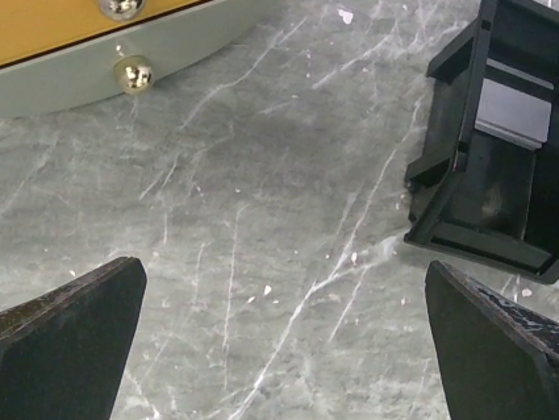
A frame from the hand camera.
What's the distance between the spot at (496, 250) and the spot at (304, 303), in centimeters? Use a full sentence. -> Between the spot at (496, 250) and the spot at (304, 303), the distance is 14 cm.
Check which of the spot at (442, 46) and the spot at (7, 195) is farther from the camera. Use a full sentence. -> From the camera's viewpoint, the farther of the spot at (442, 46) and the spot at (7, 195) is the spot at (442, 46).
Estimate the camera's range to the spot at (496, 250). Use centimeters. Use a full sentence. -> From where the picture was taken, the spot at (496, 250) is about 35 cm away.
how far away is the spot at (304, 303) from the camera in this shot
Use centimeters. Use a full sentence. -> In this image, the depth of the spot at (304, 303) is roughly 36 cm.
